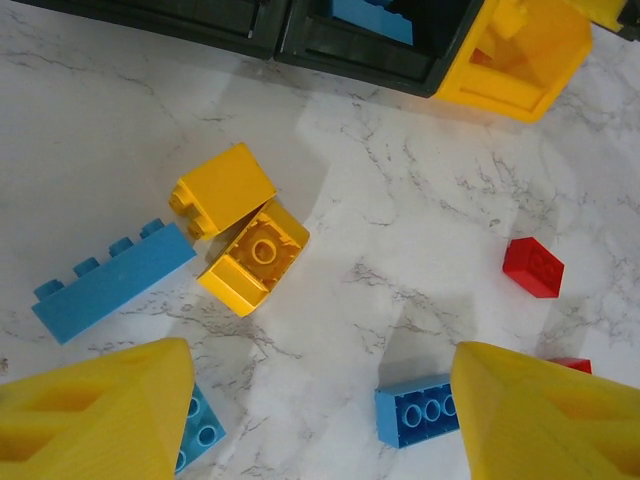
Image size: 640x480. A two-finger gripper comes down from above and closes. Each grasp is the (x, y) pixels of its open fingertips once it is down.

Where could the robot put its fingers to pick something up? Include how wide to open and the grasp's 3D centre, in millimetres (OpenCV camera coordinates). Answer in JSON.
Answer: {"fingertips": [[411, 363], [418, 447]], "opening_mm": 54, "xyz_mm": [63, 110, 257]}

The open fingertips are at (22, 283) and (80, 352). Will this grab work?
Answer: Yes

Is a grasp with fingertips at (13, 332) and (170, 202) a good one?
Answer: No

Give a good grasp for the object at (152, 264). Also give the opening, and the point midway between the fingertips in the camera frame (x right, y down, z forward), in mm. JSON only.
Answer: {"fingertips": [[85, 236], [147, 317]], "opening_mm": 47, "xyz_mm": [-95, 19, 184]}

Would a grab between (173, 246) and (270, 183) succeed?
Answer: No

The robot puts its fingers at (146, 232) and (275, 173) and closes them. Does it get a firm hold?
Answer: No

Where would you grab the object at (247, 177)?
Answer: [[185, 156], [244, 240]]

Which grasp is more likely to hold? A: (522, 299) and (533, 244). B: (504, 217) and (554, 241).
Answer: A

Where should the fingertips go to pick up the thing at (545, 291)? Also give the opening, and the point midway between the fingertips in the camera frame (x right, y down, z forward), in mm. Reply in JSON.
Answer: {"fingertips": [[509, 301], [532, 233]], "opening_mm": 71, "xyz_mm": [173, 24, 331]}

